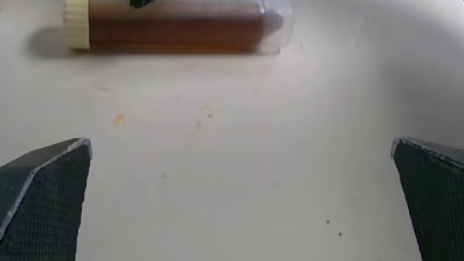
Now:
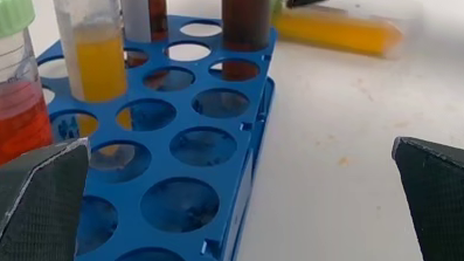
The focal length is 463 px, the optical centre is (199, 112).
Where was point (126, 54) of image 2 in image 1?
out of view
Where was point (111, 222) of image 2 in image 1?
out of view
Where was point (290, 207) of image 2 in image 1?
hidden
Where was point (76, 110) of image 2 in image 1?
out of view
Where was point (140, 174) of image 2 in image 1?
out of view
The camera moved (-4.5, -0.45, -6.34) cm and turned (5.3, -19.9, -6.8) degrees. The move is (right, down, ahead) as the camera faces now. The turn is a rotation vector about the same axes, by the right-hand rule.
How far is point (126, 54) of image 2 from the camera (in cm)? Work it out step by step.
Match in image 1: out of view, so can't triangulate
Estimated depth ≈ 27.9 cm
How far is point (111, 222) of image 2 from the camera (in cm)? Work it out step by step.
Match in image 1: out of view, so can't triangulate
Estimated depth ≈ 16.3 cm
